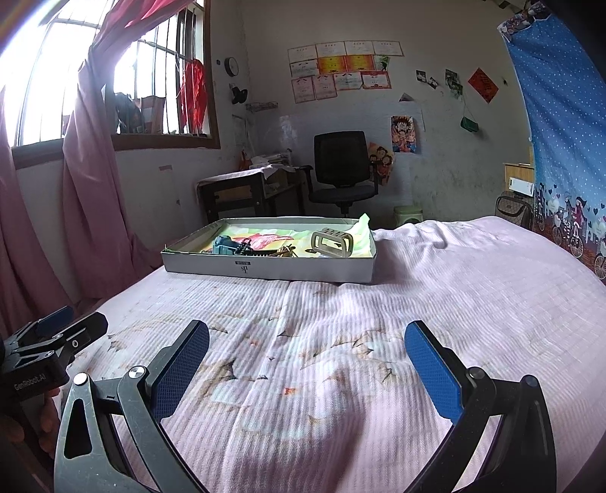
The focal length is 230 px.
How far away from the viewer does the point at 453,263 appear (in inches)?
13.70

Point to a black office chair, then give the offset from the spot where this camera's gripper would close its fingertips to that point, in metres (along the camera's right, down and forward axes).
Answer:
[341, 167], offset (0.310, -0.784, 1.719)

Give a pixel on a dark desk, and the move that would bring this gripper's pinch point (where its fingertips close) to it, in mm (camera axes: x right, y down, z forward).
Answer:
(250, 189), offset (-279, -379, 1010)

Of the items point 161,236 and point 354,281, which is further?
point 161,236

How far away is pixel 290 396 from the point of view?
14.0cm

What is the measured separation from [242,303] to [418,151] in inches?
89.30

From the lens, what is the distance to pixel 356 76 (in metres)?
1.713

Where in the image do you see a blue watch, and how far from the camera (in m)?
(223, 245), 0.357 m

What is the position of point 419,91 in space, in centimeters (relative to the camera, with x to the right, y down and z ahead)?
(112.4, -160.7, 163.9)

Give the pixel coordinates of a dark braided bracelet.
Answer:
(242, 248)

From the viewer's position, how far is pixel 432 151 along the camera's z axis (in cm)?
185.5

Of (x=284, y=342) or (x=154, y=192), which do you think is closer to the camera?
(x=284, y=342)

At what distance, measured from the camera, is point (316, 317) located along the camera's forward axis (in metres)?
0.252

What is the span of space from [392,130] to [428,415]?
7.585ft

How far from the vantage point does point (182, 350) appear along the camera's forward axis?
80 mm

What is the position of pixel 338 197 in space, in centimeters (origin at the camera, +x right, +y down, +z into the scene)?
(24.2, -42.0, 161.7)

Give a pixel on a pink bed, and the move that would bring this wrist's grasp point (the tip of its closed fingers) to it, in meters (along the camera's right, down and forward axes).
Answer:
(474, 288), offset (0.237, 0.008, 0.133)

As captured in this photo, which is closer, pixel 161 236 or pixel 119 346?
pixel 119 346

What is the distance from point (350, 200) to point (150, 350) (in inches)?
61.95

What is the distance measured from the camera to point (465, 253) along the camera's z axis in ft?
1.247

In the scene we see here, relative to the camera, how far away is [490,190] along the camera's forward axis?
1832mm

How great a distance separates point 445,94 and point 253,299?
257.3 centimetres
